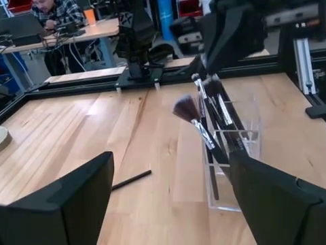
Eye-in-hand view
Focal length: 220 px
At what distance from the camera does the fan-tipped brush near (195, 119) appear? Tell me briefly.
258 mm from the camera.
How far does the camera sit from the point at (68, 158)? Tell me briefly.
Close to 401 mm.
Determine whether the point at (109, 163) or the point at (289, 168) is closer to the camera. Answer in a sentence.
The point at (109, 163) sits closer.
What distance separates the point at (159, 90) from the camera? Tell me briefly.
562 mm from the camera.
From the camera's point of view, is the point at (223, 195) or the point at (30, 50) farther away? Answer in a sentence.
I'd go with the point at (30, 50).
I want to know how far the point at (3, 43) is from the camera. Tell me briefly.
1998 mm.
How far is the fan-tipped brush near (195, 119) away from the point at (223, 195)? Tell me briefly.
Best guess: 109 mm.
